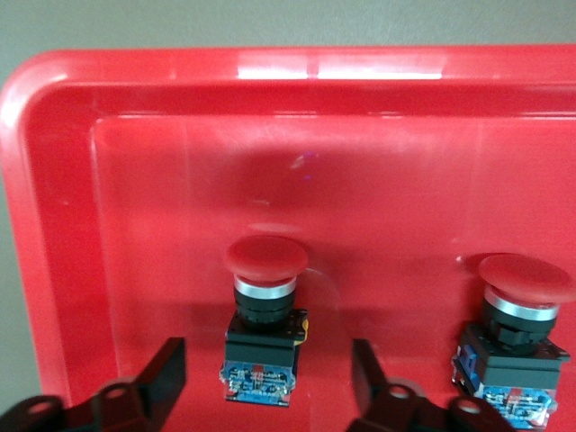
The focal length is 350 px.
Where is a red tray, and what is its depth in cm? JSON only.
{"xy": [410, 162], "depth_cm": 16.3}
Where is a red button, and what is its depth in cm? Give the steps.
Location: (261, 258)
Endpoints: (224, 258), (307, 258)
Size in pixels = 307 - 224 = 83 px
True size: about 3.8 cm
Depth = focal length * true size / size in pixels = 350 * 3.8 / 83 = 16.0 cm
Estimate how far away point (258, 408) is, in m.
0.202
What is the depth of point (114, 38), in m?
0.160
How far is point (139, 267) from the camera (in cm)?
18.5
